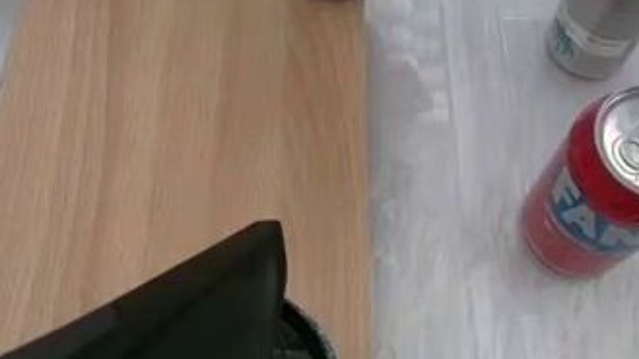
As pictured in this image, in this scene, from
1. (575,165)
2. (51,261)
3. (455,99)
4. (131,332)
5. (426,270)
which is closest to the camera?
(131,332)

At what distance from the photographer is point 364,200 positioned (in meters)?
0.33

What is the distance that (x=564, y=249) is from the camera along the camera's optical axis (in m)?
0.31

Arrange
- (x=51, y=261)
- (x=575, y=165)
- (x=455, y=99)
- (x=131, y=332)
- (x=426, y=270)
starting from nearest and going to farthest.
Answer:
(x=131, y=332) < (x=575, y=165) < (x=51, y=261) < (x=426, y=270) < (x=455, y=99)

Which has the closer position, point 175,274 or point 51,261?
point 175,274

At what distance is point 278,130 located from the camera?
34.8 cm

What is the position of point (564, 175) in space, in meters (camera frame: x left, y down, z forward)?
(-0.112, -0.002, 0.275)

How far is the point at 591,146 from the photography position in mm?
255

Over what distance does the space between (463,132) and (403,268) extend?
9.5 cm

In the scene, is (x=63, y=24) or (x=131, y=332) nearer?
(x=131, y=332)

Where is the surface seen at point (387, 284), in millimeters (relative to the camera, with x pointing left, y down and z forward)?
(-39, 59, 358)

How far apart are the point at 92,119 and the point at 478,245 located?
22.2 cm

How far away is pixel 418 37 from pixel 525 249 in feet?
0.52

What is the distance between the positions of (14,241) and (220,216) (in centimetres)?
9.6

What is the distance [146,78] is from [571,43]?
9.98 inches

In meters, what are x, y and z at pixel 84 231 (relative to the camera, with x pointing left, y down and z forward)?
(0.112, 0.025, 0.334)

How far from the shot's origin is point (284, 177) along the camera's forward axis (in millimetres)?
337

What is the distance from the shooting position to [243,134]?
13.69 inches

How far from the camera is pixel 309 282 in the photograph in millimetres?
315

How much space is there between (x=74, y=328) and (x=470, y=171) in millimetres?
330

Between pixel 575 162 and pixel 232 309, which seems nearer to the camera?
pixel 232 309

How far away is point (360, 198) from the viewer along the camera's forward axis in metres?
0.33

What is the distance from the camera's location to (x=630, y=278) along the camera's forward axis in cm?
34.7
